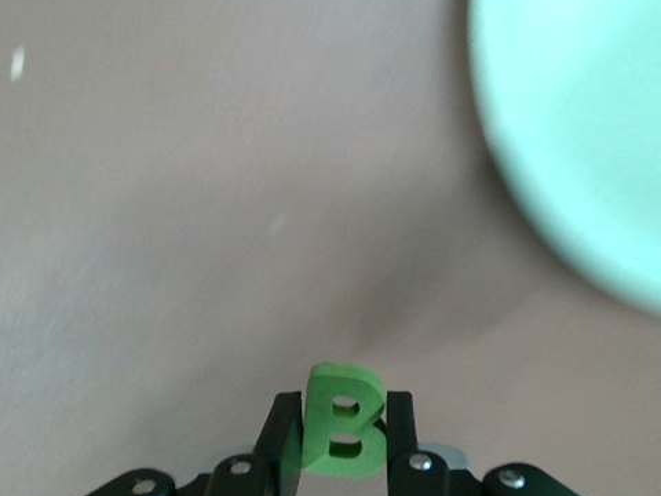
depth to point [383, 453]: 15.5 cm
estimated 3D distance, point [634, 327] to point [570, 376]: 3.1 cm
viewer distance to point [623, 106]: 17.5 cm
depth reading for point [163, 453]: 21.2 cm
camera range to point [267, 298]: 19.7 cm
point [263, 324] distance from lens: 19.9 cm
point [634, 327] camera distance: 19.7 cm
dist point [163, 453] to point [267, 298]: 7.5 cm
